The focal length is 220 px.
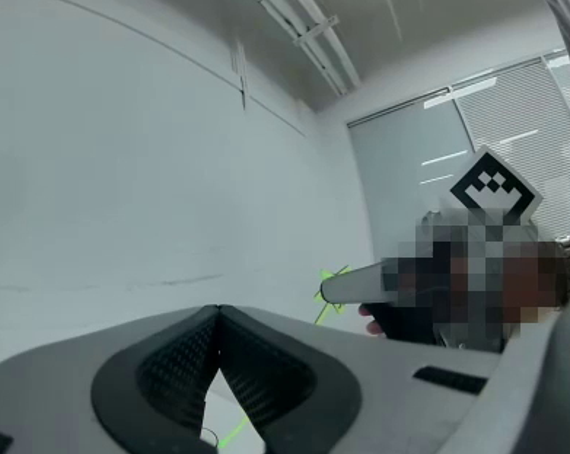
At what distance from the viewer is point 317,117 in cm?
221.1

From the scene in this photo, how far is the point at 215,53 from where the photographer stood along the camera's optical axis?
3.293 ft

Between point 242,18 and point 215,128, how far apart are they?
1.412m

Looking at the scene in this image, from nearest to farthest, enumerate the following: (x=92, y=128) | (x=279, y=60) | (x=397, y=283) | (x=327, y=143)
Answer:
(x=397, y=283) → (x=92, y=128) → (x=279, y=60) → (x=327, y=143)

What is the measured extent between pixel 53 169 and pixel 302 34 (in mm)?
1743

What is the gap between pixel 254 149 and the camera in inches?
45.68

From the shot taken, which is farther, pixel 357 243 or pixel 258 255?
pixel 357 243

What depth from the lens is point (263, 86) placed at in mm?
1391

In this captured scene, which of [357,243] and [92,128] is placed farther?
[357,243]

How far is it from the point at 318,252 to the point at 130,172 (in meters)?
1.389

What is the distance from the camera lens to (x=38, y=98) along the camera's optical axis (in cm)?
28.9

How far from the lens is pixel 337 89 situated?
1998mm

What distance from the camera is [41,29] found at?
23.9cm

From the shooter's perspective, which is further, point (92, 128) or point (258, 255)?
point (258, 255)

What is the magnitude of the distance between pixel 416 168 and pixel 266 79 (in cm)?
142.1

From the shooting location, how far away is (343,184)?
208.7 centimetres

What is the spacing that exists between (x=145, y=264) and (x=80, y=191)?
29.2 cm

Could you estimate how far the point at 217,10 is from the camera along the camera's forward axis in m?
1.114

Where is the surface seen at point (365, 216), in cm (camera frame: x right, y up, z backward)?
(70.9, 8.7, -199.7)

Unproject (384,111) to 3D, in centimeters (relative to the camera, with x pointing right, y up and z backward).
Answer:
(97.1, 102.8, -191.4)

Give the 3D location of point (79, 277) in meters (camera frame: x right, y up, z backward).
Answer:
(-0.514, -0.152, -0.407)

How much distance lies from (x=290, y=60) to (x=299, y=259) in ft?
6.838

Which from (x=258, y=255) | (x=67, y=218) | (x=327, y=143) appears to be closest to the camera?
(x=67, y=218)
